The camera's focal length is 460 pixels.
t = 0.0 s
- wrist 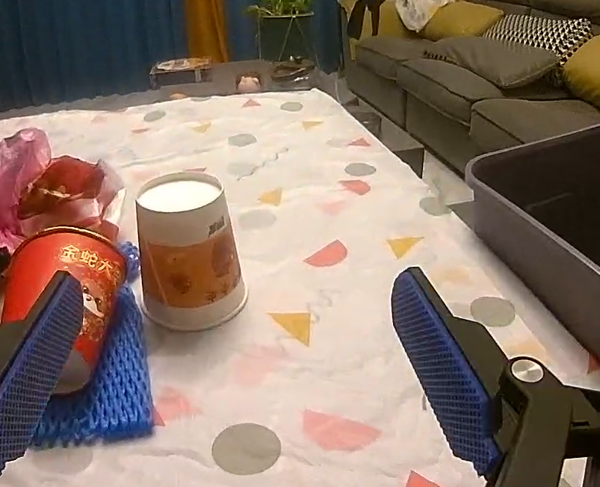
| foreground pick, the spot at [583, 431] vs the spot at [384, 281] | spot at [583, 431] |
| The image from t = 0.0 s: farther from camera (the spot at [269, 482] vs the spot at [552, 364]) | spot at [552, 364] |
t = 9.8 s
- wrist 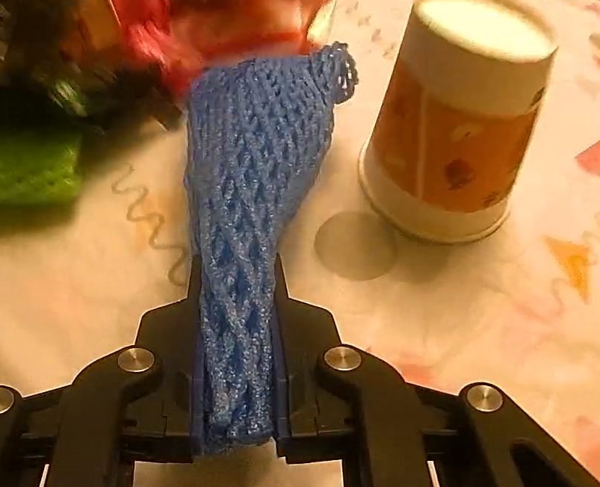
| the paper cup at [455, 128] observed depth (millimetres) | 139 |
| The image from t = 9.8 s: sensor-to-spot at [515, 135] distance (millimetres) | 139 |
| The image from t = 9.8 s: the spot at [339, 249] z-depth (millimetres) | 169 |
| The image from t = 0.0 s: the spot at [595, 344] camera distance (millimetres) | 233 |
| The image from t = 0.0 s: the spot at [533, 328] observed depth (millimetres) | 268 |
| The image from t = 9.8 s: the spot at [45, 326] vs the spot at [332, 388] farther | spot at [45, 326] |
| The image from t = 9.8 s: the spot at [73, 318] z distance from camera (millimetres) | 146 |
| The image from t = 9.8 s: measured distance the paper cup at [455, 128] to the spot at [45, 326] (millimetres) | 153 |
